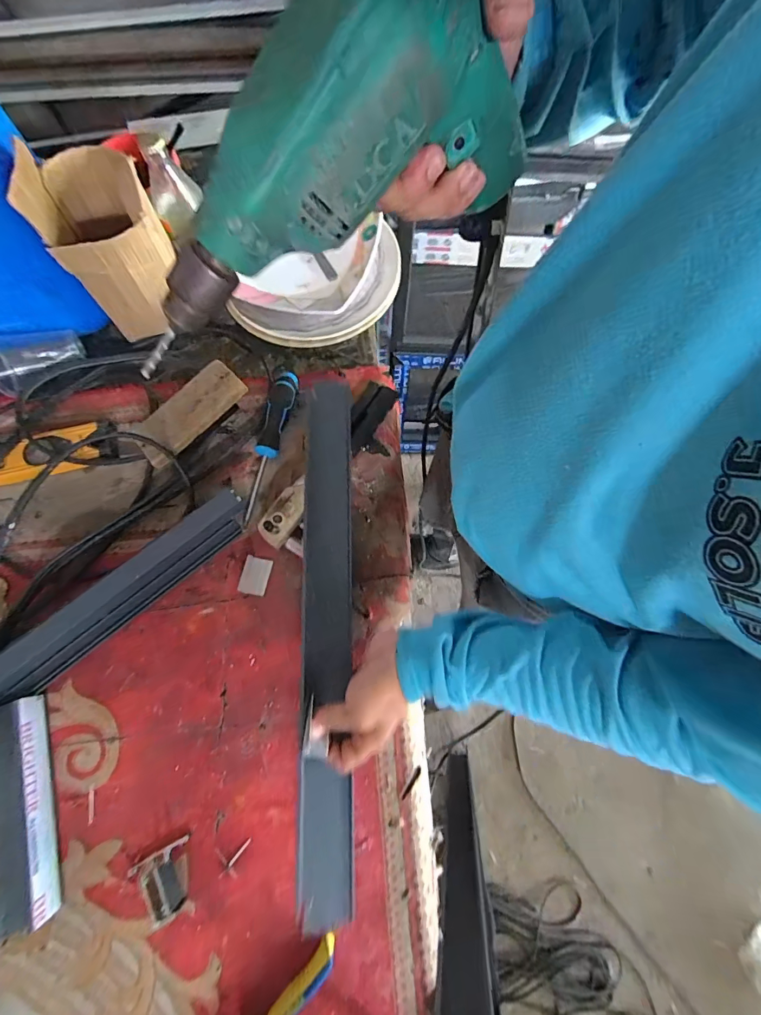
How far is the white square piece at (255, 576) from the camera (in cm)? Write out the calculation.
Opposite edges: (260, 558), (249, 595)
Actual size across the view ~ 4.6 cm
Size in the image = sqrt((260 - 249)**2 + (595 - 558)**2) = 39 px
Focal length ~ 410 px
Distance from the camera = focal length * actual size / size in the image = 410 * 4.6 / 39 = 48.4 cm
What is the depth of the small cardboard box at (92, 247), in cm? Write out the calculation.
Opposite edges: (14, 140), (164, 331)
Actual size across the view ~ 29.2 cm
Size in the image = sqrt((164 - 14)**2 + (331 - 140)**2) = 243 px
Distance from the camera = focal length * actual size / size in the image = 410 * 29.2 / 243 = 49.3 cm
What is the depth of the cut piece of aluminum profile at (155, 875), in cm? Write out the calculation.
Opposite edges: (187, 834), (156, 926)
Actual size across the view ~ 9.0 cm
Size in the image = sqrt((187 - 156)**2 + (926 - 834)**2) = 97 px
Distance from the camera = focal length * actual size / size in the image = 410 * 9.0 / 97 = 38.0 cm
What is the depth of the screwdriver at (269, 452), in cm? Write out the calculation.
Opposite edges: (294, 374), (244, 526)
Actual size across the view ~ 19.9 cm
Size in the image = sqrt((294 - 244)**2 + (526 - 374)**2) = 160 px
Distance from the camera = focal length * actual size / size in the image = 410 * 19.9 / 160 = 51.0 cm
